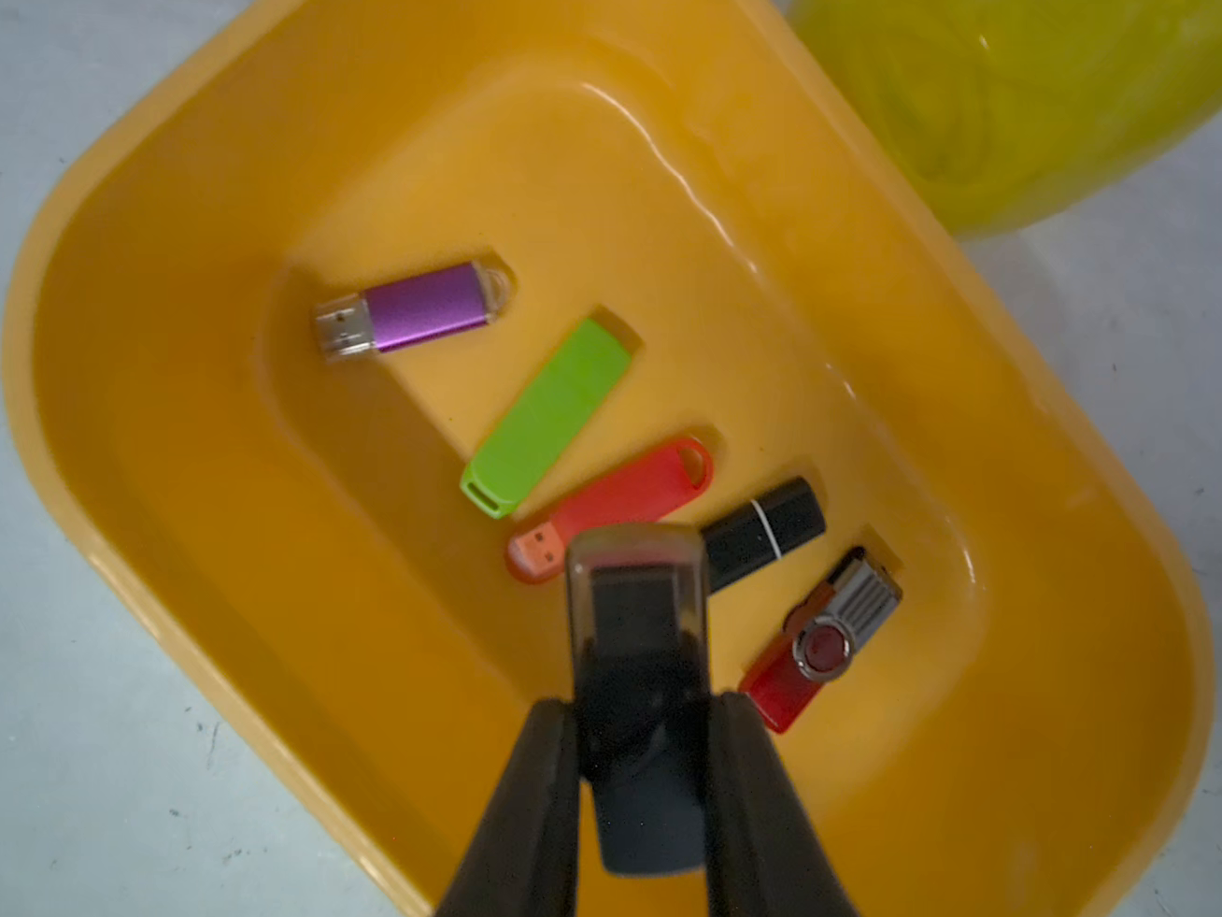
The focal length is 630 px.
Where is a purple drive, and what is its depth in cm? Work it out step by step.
Position in the image: (432, 305)
Opposite edges: (316, 337), (509, 284)
Size in pixels = √((509 - 316)² + (337 - 284)²) = 200 px
Physical size ≈ 5.5 cm
Depth = focal length × physical size / size in pixels = 630 × 5.5 / 200 = 17.3 cm
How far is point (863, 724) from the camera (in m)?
0.20
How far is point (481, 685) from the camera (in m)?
0.18
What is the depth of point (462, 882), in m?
0.05
